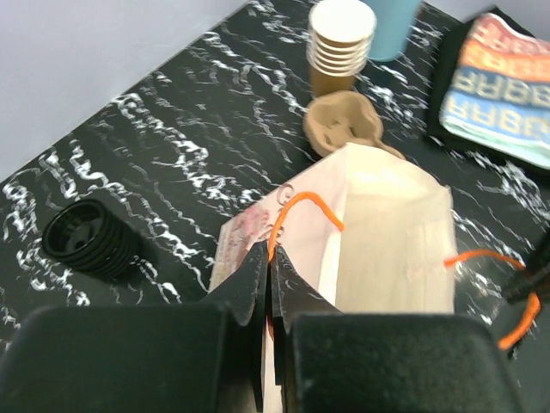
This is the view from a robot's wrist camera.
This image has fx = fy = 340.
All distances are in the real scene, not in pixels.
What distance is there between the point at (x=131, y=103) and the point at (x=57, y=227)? 11 in
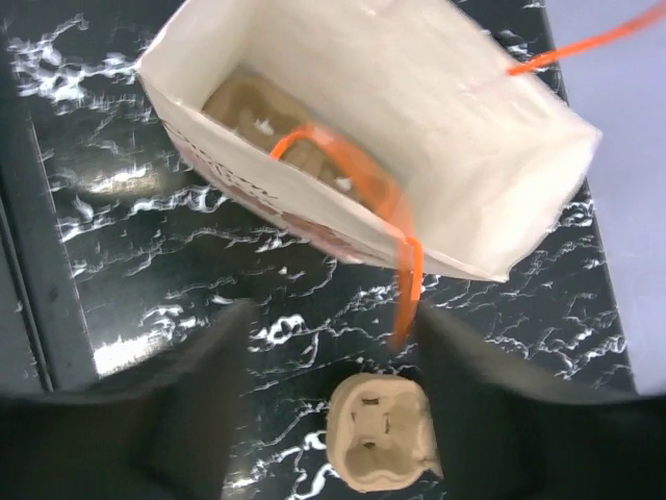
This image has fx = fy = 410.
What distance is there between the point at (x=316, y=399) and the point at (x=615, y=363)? 19 in
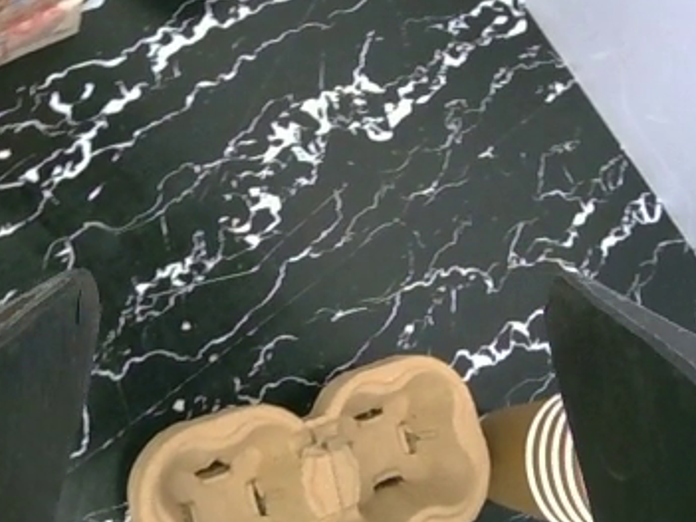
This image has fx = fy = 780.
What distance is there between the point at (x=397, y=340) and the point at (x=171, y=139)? 8 in
